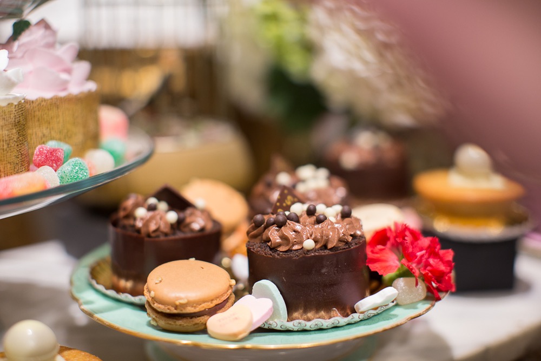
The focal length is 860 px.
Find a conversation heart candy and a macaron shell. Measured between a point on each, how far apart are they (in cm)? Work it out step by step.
Conversation heart candy: pixel (376, 300), depth ≈ 42.6 cm
Macaron shell: pixel (183, 320), depth ≈ 41.4 cm
Gap in the image plane ≈ 9.5 cm
Depth gap = 42.6 - 41.4 = 1.2 cm
Straight-line distance = √(gap in the image plane² + depth gap²) = √(9.5² + 1.2²) = 9.6 cm
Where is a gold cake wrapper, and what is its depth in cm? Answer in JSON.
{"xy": [64, 121], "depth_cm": 45.3}
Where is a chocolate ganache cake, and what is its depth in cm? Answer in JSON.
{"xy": [310, 258], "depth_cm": 41.9}
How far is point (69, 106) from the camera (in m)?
0.455
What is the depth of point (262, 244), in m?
0.434
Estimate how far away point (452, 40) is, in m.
0.436
